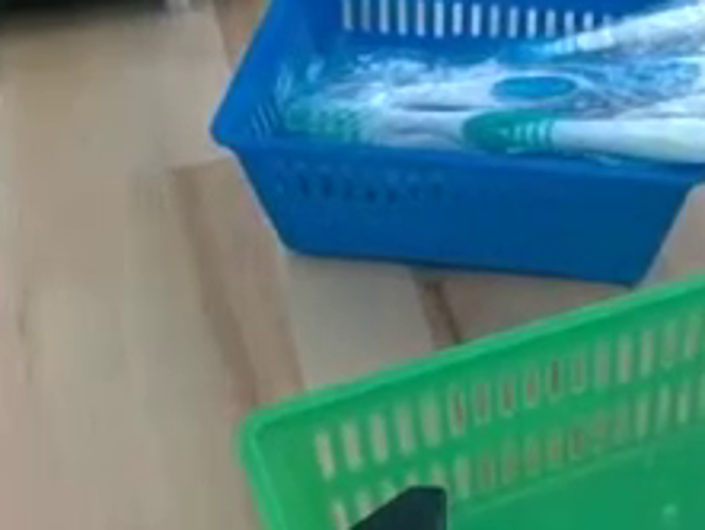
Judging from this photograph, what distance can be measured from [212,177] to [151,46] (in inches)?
3.69

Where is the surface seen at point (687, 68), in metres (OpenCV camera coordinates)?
(0.106, -0.062, 0.319)

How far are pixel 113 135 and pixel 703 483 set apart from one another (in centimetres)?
26.3

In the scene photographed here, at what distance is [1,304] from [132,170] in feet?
0.243

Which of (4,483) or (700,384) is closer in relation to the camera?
(700,384)

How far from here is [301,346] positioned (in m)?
0.337

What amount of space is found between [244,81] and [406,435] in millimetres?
137

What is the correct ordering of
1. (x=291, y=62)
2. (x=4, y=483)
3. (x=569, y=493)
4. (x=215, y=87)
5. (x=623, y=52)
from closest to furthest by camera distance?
(x=569, y=493)
(x=4, y=483)
(x=623, y=52)
(x=291, y=62)
(x=215, y=87)

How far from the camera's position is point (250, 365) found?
13.13 inches

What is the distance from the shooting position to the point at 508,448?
0.907 feet

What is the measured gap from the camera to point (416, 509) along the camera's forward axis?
96mm

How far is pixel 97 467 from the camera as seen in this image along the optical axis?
0.310m

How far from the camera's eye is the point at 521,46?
0.371m

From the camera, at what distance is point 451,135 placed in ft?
1.096

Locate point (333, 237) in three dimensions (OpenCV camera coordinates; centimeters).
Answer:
(-0.5, -0.9, 35.3)

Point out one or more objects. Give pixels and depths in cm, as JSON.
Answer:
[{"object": "blue bin", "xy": [473, 161], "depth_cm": 31.4}]

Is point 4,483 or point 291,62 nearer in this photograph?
point 4,483

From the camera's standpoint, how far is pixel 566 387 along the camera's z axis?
0.272 m
